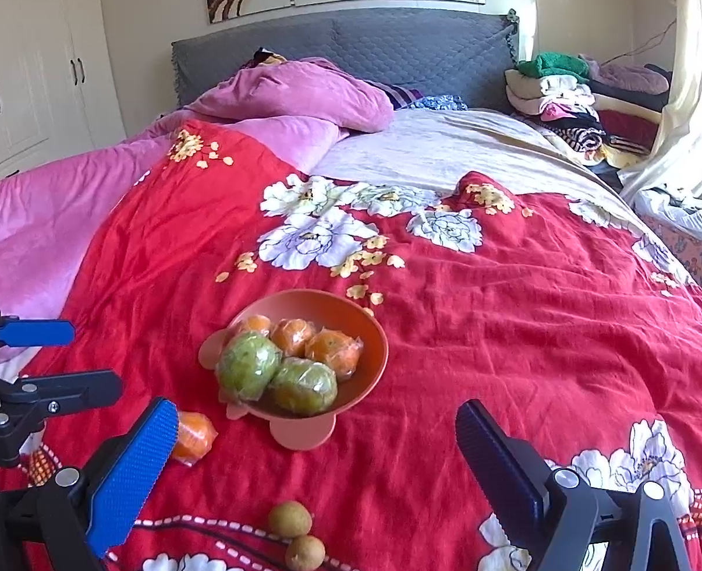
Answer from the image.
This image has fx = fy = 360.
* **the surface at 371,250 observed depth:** 43 centimetres
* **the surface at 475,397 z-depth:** 25 centimetres
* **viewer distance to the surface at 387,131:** 115 centimetres
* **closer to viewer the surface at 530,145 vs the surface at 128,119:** the surface at 530,145
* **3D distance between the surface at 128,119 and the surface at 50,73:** 86 centimetres
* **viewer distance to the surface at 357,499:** 20 centimetres
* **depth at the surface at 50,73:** 146 centimetres
